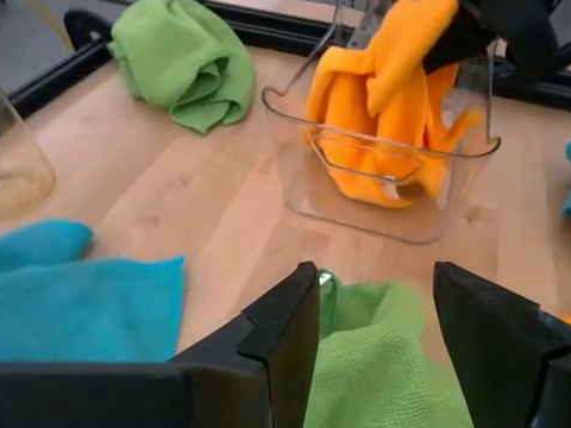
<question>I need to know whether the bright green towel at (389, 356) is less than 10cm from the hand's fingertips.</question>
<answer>yes</answer>
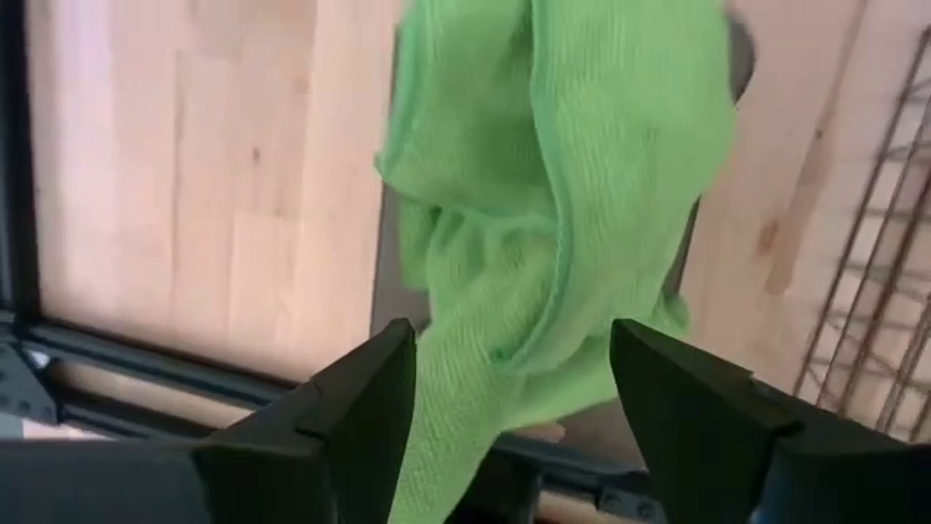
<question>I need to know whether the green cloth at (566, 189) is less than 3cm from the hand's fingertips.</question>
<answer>no</answer>
